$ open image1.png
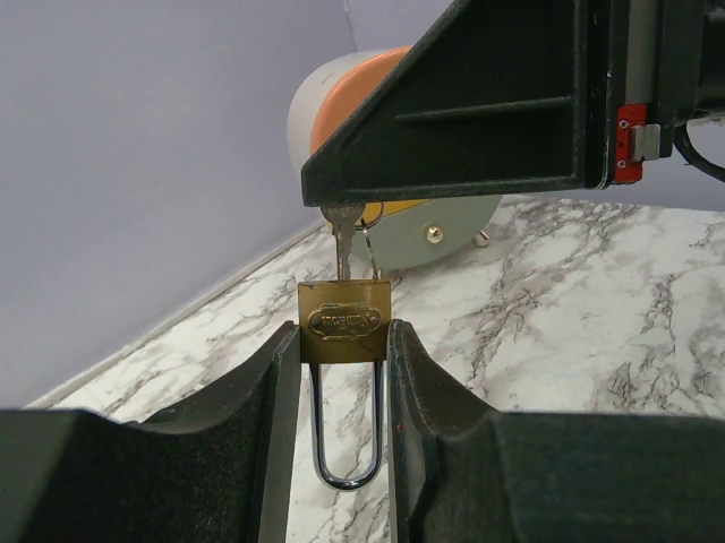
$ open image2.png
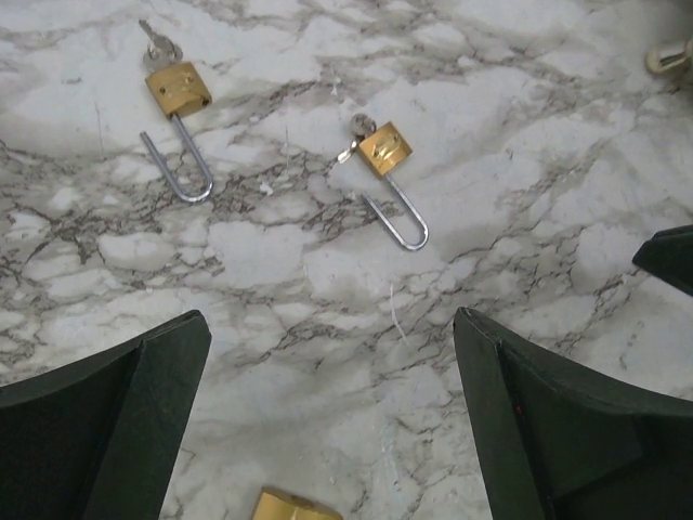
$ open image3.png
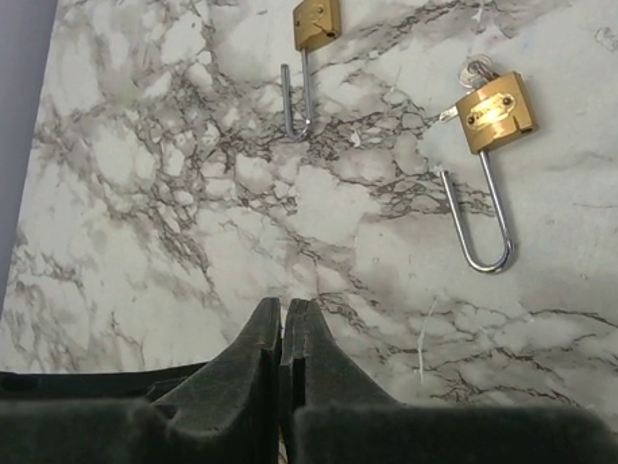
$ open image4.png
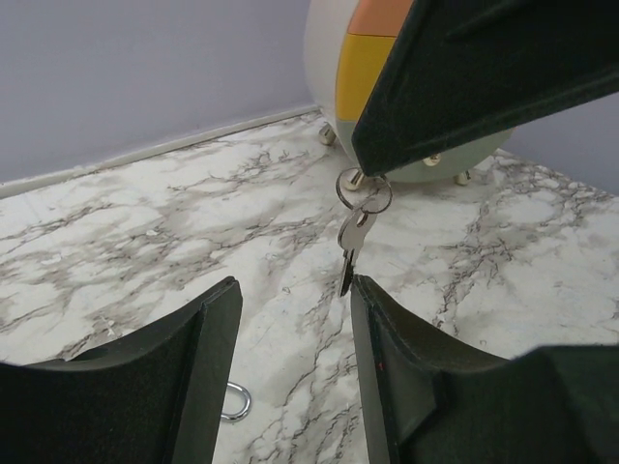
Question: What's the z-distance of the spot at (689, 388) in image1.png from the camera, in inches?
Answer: The depth is 13.2 in.

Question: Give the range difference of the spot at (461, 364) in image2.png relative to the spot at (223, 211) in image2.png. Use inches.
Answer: My estimate is -4.6 in.

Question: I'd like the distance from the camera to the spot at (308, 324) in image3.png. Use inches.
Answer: Estimated at 4.7 in.

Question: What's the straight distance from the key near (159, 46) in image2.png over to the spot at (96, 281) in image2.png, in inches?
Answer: About 5.9 in apart.

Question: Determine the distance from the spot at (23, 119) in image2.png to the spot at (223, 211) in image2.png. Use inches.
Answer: Roughly 4.7 in in a straight line.

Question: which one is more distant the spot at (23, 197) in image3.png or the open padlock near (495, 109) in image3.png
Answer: I'd go with the spot at (23, 197) in image3.png.

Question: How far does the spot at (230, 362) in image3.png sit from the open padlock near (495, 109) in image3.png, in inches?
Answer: Around 7.1 in, point to point.

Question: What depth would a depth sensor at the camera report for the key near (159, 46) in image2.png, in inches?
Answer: About 10.4 in from the camera.

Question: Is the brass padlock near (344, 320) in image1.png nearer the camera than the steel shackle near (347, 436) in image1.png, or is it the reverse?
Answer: Pretty sure it's the brass padlock.

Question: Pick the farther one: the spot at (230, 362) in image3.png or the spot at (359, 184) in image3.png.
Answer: The spot at (359, 184) in image3.png sits farther back.

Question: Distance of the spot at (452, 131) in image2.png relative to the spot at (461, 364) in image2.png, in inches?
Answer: Estimated: 8.6 in.

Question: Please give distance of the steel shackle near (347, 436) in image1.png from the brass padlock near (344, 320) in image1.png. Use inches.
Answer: Estimated: 10.1 in.

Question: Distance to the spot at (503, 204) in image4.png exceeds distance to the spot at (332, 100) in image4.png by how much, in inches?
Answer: Approximately 3.0 in.

